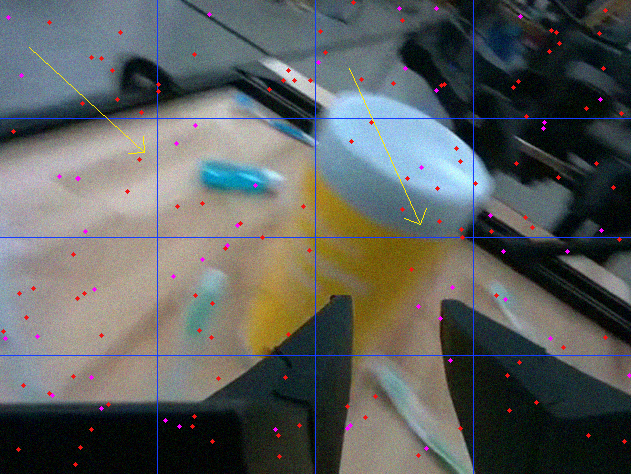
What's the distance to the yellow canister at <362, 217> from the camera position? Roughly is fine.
~23 centimetres.
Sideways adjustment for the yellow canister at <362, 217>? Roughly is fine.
Left: 1 centimetre.
